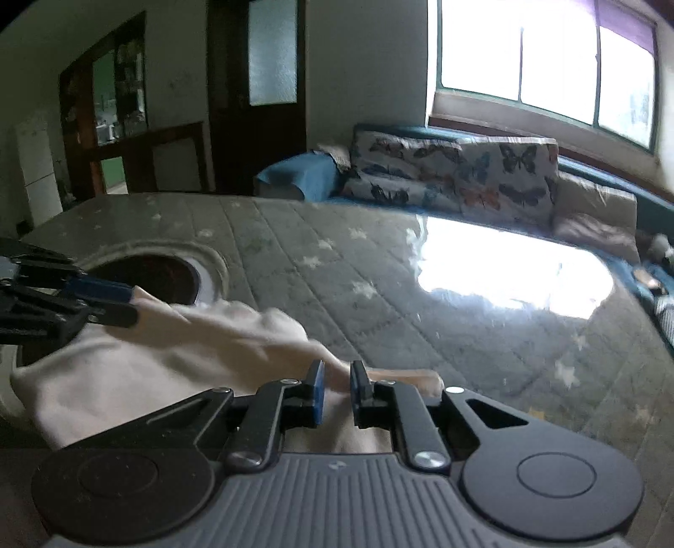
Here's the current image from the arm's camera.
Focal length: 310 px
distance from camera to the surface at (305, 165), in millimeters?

1367 mm

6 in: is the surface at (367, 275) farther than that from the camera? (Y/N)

Y

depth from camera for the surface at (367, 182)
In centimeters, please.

154.8 cm

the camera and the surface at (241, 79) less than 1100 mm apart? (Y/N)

N

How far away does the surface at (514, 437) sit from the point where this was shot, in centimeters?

5.7 cm

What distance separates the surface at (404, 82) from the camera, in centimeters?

160.1 cm

